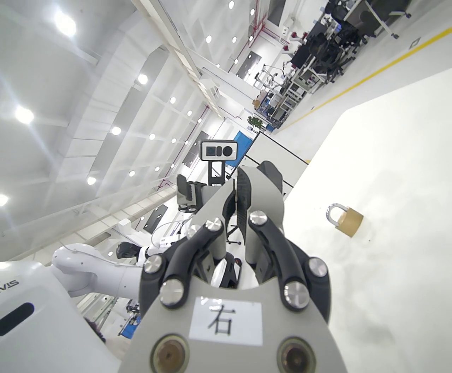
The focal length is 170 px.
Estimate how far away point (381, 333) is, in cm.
16.8
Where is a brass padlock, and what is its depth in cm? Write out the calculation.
Location: (350, 219)
Edges: (336, 228), (349, 207)
Size in the image = √((349 − 336)² + (228 − 207)²) = 25 px
Physical size ≈ 4.3 cm
Depth = focal length × physical size / size in the image = 170 × 4.3 / 25 = 29.2 cm
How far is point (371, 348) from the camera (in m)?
0.167
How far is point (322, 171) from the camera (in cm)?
49.9
